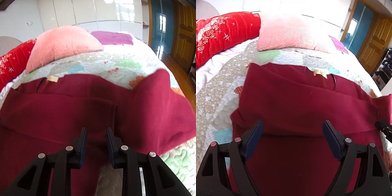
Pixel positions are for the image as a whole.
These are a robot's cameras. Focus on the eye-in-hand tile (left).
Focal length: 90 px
[request] what depth is the point at (77, 64) at
(1) 131.0cm
(2) 259.6cm
(3) 33.3cm
(4) 66.1cm
[reply] 3
[request] Please compute the straight-line distance between the purple cloth located at (112, 37) and the point at (134, 156).
(1) 69.5cm
(2) 99.0cm
(3) 141.2cm
(4) 48.7cm
[reply] 1
[request] Please report the distance between the lens and the purple cloth located at (112, 37).
(1) 56.0cm
(2) 159.2cm
(3) 268.5cm
(4) 94.4cm
[reply] 1
